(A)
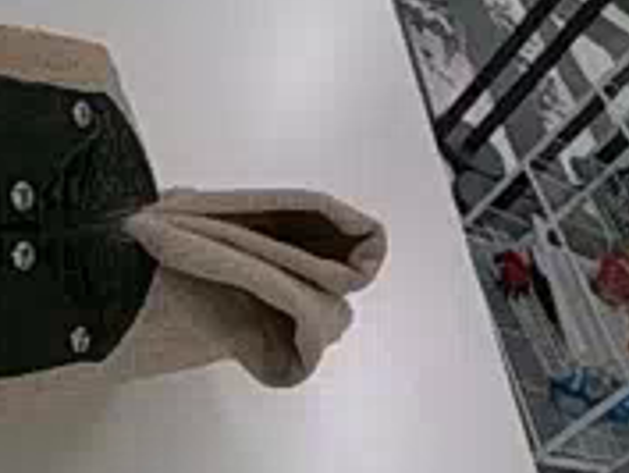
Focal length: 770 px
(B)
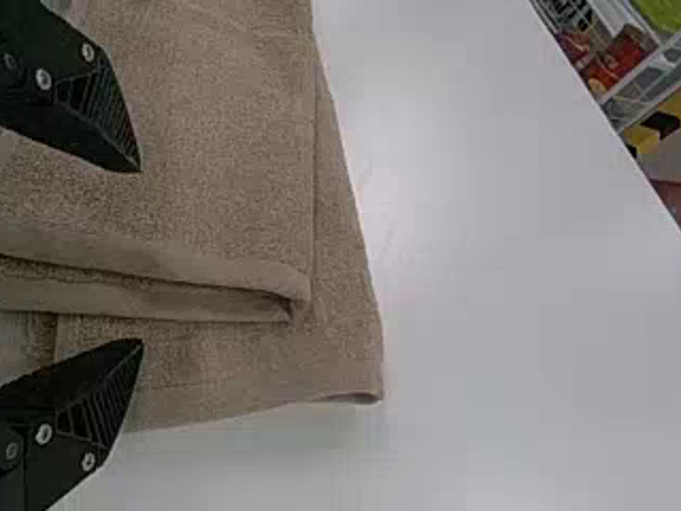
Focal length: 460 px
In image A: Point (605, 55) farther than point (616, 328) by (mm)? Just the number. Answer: 3219
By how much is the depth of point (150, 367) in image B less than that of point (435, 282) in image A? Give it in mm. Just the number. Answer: 371
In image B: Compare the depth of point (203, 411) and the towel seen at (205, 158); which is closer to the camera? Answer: point (203, 411)
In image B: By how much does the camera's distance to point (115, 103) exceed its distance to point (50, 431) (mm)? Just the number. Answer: 42
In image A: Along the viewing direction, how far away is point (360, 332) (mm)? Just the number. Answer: 486
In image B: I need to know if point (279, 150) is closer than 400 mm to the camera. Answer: Yes.
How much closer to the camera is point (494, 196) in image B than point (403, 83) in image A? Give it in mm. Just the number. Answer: 382
